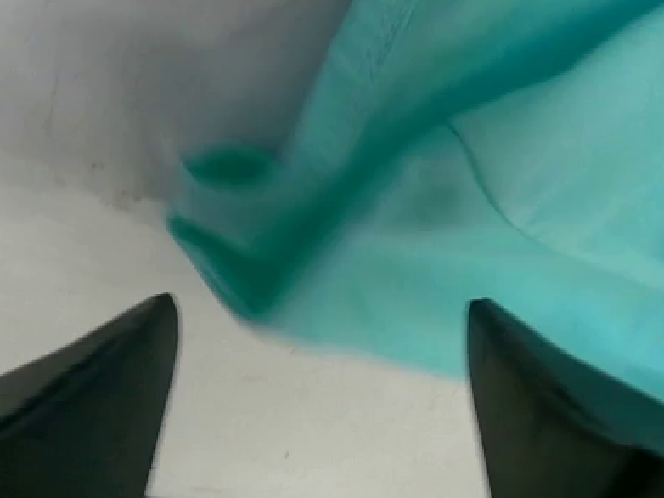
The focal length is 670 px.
Would you say the spot at pixel [67, 276] sits under 25 centimetres away from the camera?
Yep.
I'd like to know which is nearer the camera: the spot at pixel [568, 311] or the spot at pixel [600, 116].
It looks like the spot at pixel [600, 116] is nearer.
Compare the depth of the spot at pixel [267, 89] and the spot at pixel [374, 378]; which is closer to the camera?
That's the spot at pixel [267, 89].
Which of the spot at pixel [545, 90] and the spot at pixel [442, 330] is at the front, depth-wise?
Closer: the spot at pixel [545, 90]
What's the straight distance from the spot at pixel [67, 276] over to the spot at pixel [442, 330]?
About 12.2 centimetres apart.
Compute the norm of the vector from the spot at pixel [568, 311] to the spot at pixel [600, 116].
About 8.2 centimetres apart.
